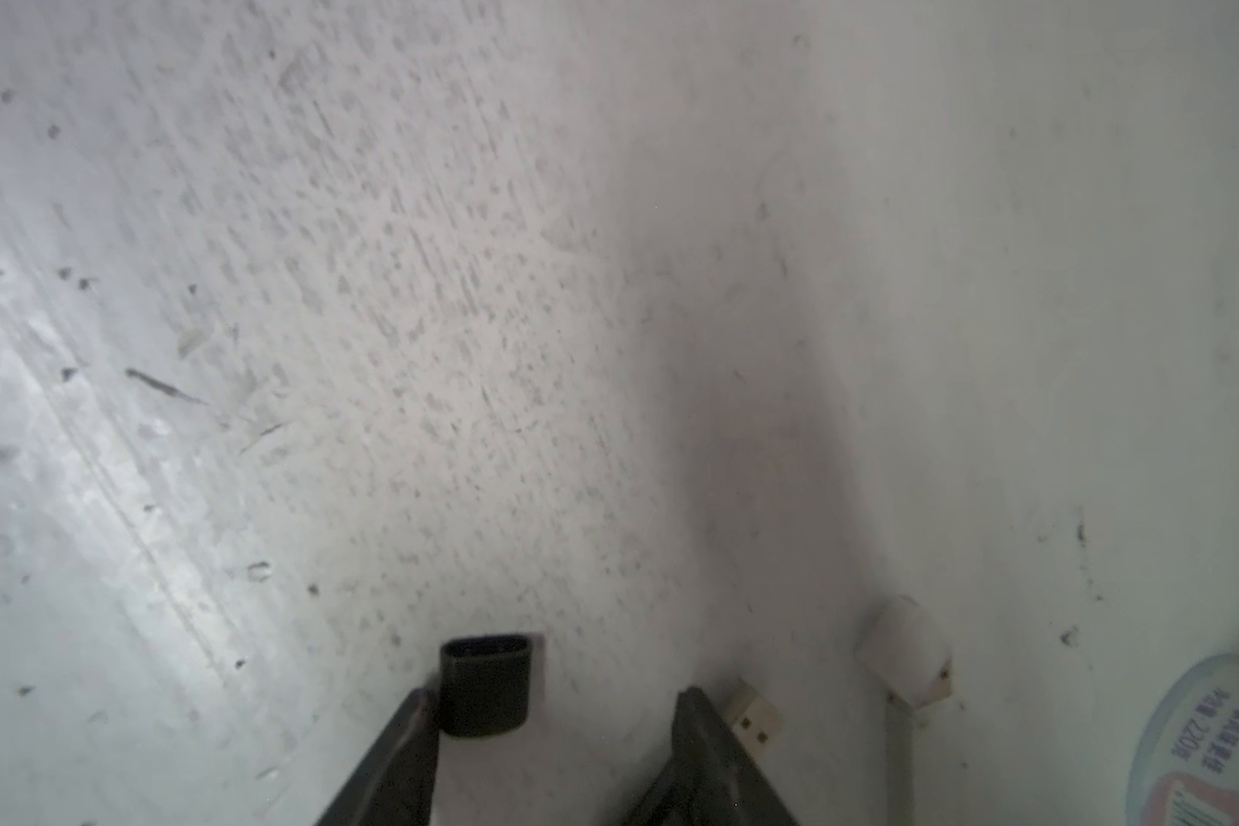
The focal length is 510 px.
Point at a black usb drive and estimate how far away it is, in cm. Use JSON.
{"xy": [754, 718], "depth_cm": 11.5}
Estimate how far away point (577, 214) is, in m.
0.095
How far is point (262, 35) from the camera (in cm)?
7.9
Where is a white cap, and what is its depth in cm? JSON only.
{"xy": [906, 637], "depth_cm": 12.5}
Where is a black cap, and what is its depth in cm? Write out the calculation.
Position in the image: (485, 688)
Opposite edges: (440, 685), (529, 685)
Size in the image = 529 - 440 = 89 px
True size ~ 1.7 cm
Depth = focal length * true size / size in the image = 510 * 1.7 / 89 = 9.7 cm
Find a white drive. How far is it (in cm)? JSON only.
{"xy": [914, 778], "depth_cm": 12.7}
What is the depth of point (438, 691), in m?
0.098
